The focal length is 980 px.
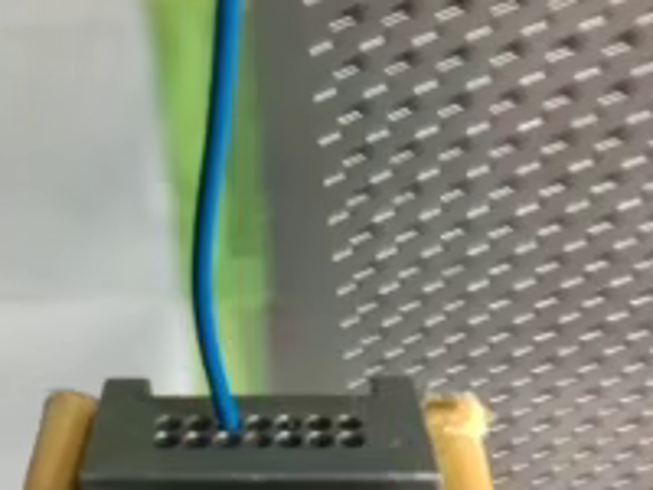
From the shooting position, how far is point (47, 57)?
408 mm

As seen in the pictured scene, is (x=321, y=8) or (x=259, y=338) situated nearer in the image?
(x=321, y=8)

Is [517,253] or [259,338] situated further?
[259,338]

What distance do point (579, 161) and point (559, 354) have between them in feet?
0.341

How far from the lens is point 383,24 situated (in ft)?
1.252

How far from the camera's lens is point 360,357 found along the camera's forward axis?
483 millimetres

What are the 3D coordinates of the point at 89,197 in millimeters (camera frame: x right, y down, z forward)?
(-109, -22, 447)

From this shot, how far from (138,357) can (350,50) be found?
204mm

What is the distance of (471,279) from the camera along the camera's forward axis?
450 mm

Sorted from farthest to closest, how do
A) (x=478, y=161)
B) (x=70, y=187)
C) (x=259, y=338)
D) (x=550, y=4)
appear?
(x=259, y=338) → (x=70, y=187) → (x=478, y=161) → (x=550, y=4)

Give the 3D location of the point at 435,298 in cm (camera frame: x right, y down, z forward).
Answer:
(5.0, 2.5, 45.8)

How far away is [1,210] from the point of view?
461 mm

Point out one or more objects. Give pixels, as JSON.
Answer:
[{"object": "connector", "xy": [259, 475]}, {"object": "blue cable", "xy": [213, 197]}]

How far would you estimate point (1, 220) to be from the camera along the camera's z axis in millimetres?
464

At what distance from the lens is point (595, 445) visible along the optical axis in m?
0.504

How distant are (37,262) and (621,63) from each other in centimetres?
27.9

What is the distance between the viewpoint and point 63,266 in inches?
18.62

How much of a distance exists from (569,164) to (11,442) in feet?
1.143
